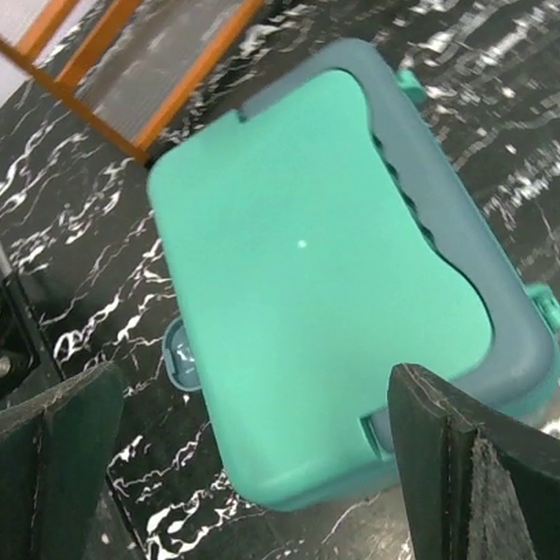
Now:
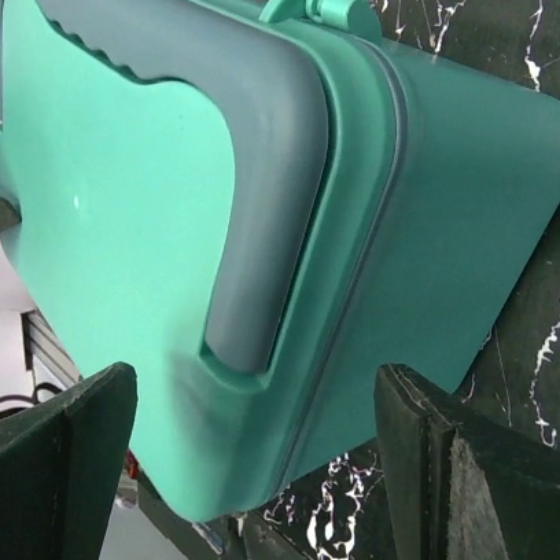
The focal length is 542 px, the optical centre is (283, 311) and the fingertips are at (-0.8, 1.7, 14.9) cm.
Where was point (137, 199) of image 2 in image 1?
[372, 299]
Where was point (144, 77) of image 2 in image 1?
[443, 254]
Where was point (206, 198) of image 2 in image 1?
[440, 351]
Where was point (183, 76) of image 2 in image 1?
[476, 285]
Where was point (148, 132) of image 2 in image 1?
[418, 280]
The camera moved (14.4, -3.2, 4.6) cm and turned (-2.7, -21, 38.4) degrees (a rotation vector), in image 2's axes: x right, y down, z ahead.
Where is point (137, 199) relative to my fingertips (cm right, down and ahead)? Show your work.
In image 1: (372, 299)
Lens distortion: small
Corrected for the turn = (372, 299) rotated by (2.7, 21, -38.4) degrees = (543, 141)
Parallax in x = 543 - 137 = 406 px
Pixels from centre = 543 - 283 = 260 px
Depth = (focal length × move right - pixels from centre × move ahead) / parallax = (542 × 14.4 - 260 × 4.6) / 406 = (7804.8 - 1196) / 406 = 6608.8 / 406 = 16.3 cm
Right of the camera = (x - centre x) × depth / focal length = (137 - 283) × 16.3 / 542 = -4.4 cm
Down from the camera = (y - centre y) × depth / focal length = (199 - 311) × 16.3 / 542 = -3.4 cm
From the fingertips = (right, down, depth) - fingertips = (-4.4, -3.4, 16.3) - (-0.8, 1.7, 14.9) = (-3.6, -5.1, 1.4) cm
Between the fingers? no
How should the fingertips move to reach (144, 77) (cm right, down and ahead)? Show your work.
In image 1: (443, 254)
Lens distortion: small
Corrected for the turn = (443, 254) rotated by (2.7, 21, -38.4) degrees = (583, 41)
Parallax in x = 583 - 144 = 439 px
Pixels from centre = 583 - 283 = 300 px
Depth = (focal length × move right - pixels from centre × move ahead) / parallax = (542 × 14.4 - 300 × 4.6) / 439 = (7804.8 - 1380) / 439 = 6424.8 / 439 = 14.6 cm
Right of the camera = (x - centre x) × depth / focal length = (144 - 283) × 14.6 / 542 = -3.7 cm
Down from the camera = (y - centre y) × depth / focal length = (77 - 311) × 14.6 / 542 = -6.3 cm
From the fingertips = (right, down, depth) - fingertips = (-3.7, -6.3, 14.6) - (-0.8, 1.7, 14.9) = (-2.9, -8.0, -0.3) cm
Between the fingers? no
